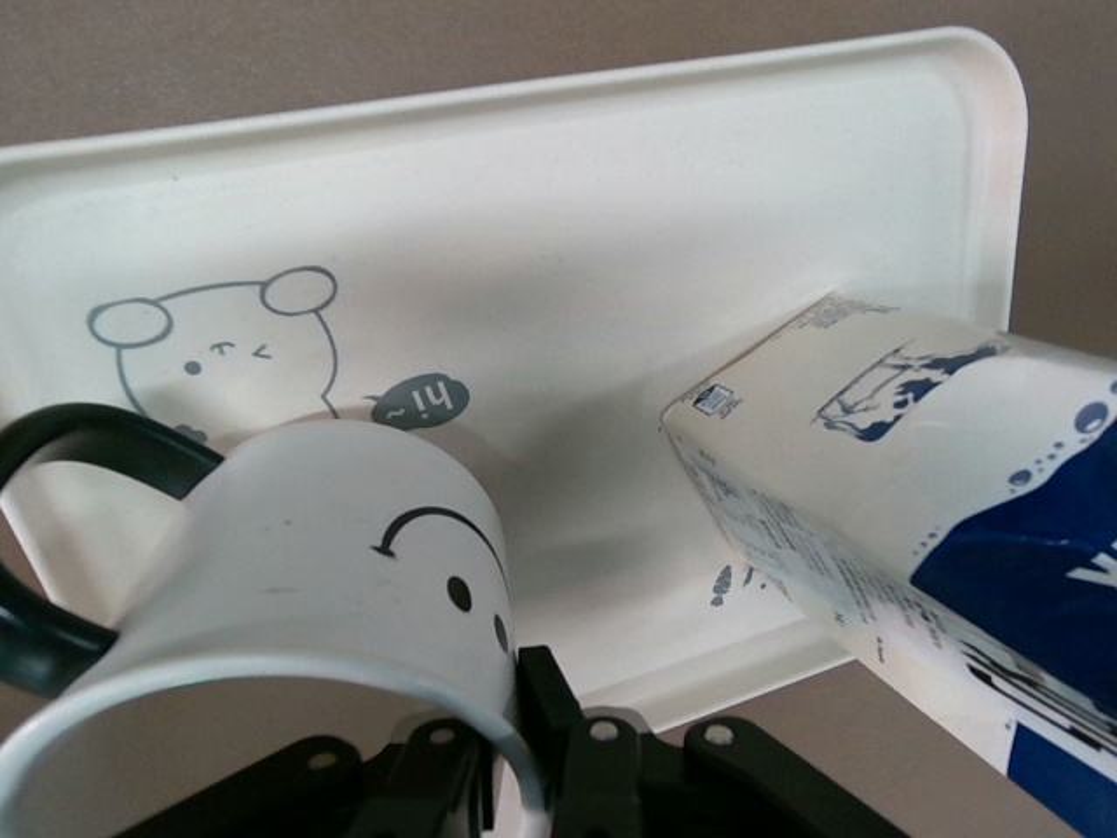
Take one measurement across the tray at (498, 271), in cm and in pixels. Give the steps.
True size ≈ 18.6 cm
Edges: (490, 88), (564, 667)
Apparent size = √((564 - 490)² + (667 - 88)²) = 584 px
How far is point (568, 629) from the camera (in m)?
0.237
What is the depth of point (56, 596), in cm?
17.8
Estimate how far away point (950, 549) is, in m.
0.125
